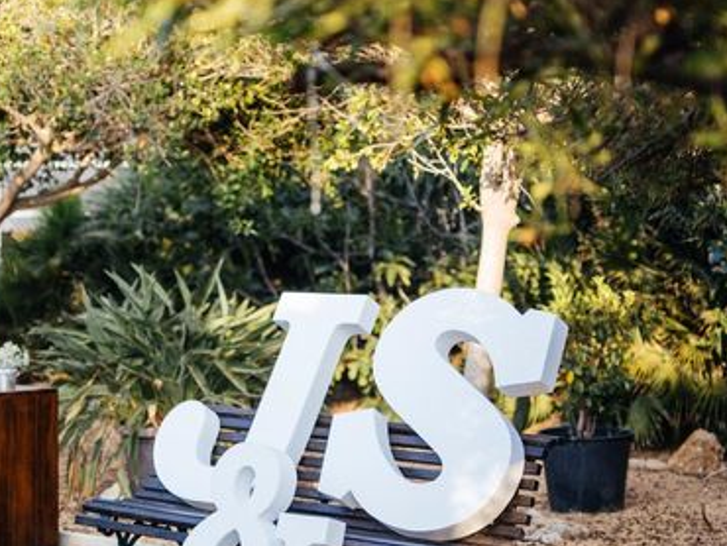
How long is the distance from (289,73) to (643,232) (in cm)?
339

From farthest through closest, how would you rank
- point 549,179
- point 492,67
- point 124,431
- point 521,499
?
point 124,431 > point 521,499 > point 549,179 > point 492,67

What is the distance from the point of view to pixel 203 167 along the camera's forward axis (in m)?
10.4

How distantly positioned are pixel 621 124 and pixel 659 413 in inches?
266

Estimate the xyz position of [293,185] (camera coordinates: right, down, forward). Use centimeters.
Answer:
(-58, -72, 1154)

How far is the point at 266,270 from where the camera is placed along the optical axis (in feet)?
41.3

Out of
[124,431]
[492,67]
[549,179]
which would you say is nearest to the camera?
[492,67]

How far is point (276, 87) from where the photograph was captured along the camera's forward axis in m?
9.30

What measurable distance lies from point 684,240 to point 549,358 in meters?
5.20

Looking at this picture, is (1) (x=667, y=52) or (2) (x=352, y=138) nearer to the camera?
(1) (x=667, y=52)

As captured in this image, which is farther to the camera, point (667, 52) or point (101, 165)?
point (101, 165)

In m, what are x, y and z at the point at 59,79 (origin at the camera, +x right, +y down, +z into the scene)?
(-1.85, -1.18, 8.40)

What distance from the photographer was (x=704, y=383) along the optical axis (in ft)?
33.7

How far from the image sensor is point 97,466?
8.21 meters

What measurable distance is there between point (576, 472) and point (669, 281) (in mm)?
2701

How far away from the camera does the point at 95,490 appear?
8225mm

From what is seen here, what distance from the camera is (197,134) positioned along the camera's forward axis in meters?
9.94

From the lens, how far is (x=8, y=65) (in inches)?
333

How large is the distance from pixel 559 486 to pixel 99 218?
5.68m

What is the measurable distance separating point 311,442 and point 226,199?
380cm

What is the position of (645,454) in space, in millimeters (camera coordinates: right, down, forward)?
(2111, 1365, 10678)

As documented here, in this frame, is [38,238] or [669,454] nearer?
[669,454]

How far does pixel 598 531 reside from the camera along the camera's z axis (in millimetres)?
7953
